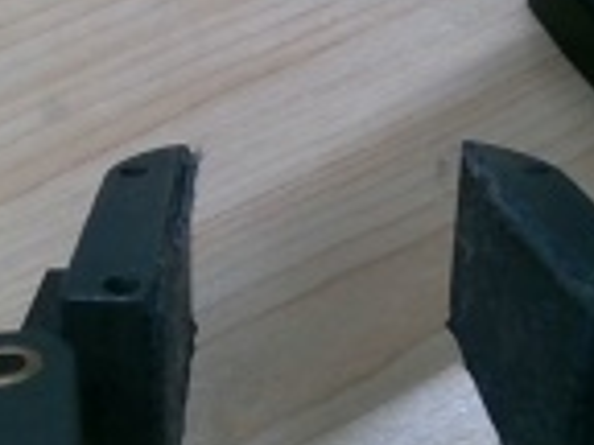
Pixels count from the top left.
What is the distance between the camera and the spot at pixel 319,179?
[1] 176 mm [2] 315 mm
1
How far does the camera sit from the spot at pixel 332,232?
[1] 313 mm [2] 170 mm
2
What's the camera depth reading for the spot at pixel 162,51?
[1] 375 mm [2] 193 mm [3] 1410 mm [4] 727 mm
2
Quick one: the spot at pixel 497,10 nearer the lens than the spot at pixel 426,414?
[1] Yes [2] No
2
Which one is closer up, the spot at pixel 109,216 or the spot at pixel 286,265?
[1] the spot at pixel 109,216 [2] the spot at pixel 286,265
1
